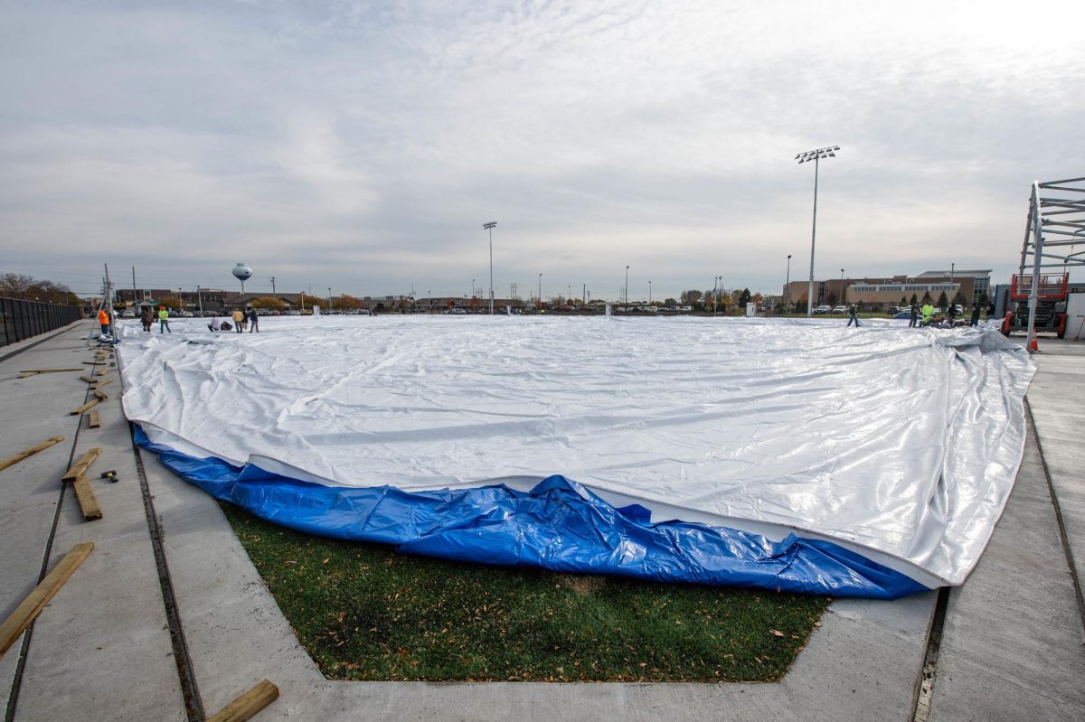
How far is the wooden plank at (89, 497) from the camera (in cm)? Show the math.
Edge pixels: (78, 475), (94, 520)
Actual span ≈ 38.9 cm
Span in pixels = sqrt((94 - 78)^2 + (520 - 475)^2) = 48 px
Focal length ≈ 470 px
Distance = focal length * actual span / span in pixels = 470 * 38.9 / 48 = 380.9 cm
